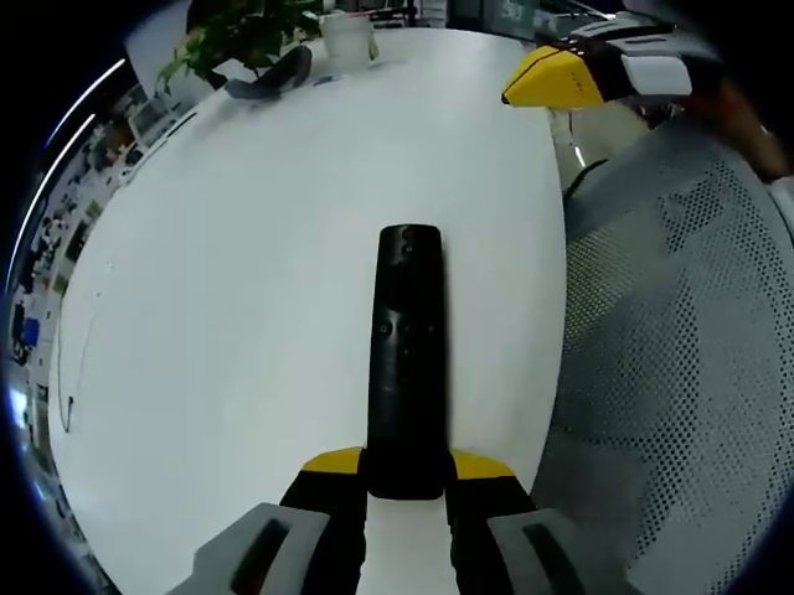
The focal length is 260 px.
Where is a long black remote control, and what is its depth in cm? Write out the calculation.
Location: (408, 348)
Endpoints: (370, 362), (446, 362)
Span in the image = 446 - 370 = 76 px
Actual span ≈ 3.6 cm
Depth = focal length · actual span / span in the image = 260 · 3.6 / 76 = 12.3 cm
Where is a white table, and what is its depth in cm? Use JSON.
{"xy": [248, 273], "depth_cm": 16.5}
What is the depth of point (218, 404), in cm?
13.4
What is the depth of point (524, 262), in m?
0.16
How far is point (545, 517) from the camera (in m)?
0.05
